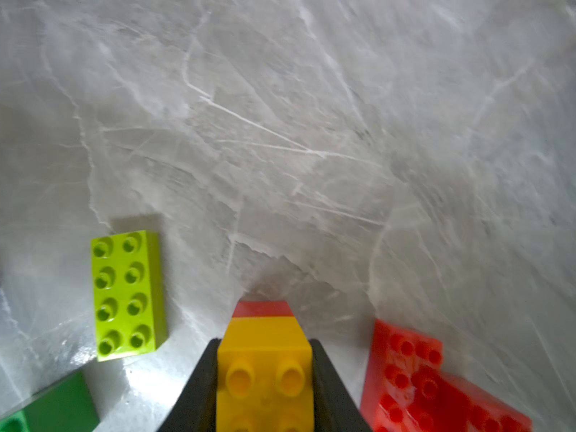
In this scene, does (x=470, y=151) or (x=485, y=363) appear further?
(x=470, y=151)

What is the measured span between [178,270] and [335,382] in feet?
0.381

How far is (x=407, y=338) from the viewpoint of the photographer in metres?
0.147

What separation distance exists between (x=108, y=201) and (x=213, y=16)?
149 mm

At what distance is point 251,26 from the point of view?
18.2 centimetres

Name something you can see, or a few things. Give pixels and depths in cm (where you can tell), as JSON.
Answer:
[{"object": "red brick", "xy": [262, 308]}, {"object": "yellow brick", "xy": [265, 370], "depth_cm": 8.0}]

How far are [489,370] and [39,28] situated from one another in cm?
38.2

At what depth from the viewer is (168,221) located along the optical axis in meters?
0.155

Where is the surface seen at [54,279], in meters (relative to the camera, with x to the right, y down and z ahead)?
(-0.149, 0.038, 0.140)

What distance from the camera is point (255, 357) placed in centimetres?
8.1

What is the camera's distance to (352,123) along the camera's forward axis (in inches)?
7.19

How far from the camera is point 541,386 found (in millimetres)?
175

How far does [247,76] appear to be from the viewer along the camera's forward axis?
0.578 ft

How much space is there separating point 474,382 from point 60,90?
0.334 m

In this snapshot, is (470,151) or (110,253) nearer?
(110,253)

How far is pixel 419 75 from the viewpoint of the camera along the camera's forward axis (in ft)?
0.641

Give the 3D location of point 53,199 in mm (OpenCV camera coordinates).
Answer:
(-156, -10, 146)

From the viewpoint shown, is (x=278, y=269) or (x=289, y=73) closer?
(x=278, y=269)
